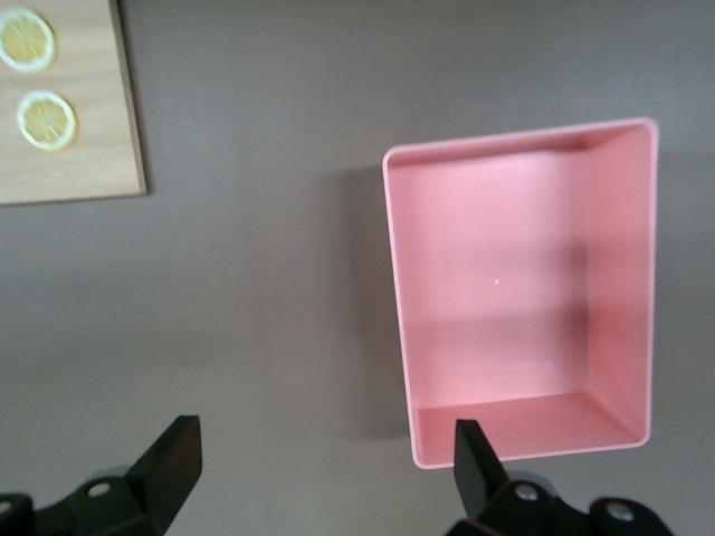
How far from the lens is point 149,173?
0.48 metres

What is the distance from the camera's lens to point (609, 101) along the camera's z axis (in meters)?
0.46

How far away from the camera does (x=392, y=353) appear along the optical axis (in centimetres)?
52.2

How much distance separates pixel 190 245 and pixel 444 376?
0.34m

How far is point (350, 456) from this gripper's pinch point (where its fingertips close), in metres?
0.43

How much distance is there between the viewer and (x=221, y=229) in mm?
492

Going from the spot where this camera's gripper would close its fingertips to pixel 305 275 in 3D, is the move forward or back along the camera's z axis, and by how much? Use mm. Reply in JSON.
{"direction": "forward", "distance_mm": 339}

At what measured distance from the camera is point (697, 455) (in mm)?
549

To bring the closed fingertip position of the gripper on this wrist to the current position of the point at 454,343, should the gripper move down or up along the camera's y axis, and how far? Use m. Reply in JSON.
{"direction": "down", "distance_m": 0.029}

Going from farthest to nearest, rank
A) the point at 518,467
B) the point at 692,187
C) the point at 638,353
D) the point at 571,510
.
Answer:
1. the point at 518,467
2. the point at 692,187
3. the point at 638,353
4. the point at 571,510

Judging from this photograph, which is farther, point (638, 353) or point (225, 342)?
point (225, 342)

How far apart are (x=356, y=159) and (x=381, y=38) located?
0.13 metres

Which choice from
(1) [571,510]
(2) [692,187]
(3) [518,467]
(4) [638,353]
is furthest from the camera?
(3) [518,467]

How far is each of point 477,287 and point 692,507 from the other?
422 millimetres

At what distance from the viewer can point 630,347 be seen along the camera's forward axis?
0.44 meters

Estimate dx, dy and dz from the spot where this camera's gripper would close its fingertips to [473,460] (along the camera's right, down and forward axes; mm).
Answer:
(43, -5, -41)

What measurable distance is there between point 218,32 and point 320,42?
0.351 feet

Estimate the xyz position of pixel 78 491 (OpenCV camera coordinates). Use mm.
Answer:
(-69, 54, 104)

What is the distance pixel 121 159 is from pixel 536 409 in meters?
0.55

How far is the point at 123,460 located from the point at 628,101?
0.74 metres

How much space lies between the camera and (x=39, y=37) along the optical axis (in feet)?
1.43

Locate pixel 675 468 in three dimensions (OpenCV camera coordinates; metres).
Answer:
(0.406, 0.257, 0.553)

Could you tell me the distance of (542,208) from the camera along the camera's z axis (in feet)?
1.59

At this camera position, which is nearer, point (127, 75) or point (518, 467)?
point (127, 75)

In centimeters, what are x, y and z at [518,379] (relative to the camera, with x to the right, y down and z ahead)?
(19.4, 13.4, 52.7)

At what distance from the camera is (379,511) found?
56.9 cm
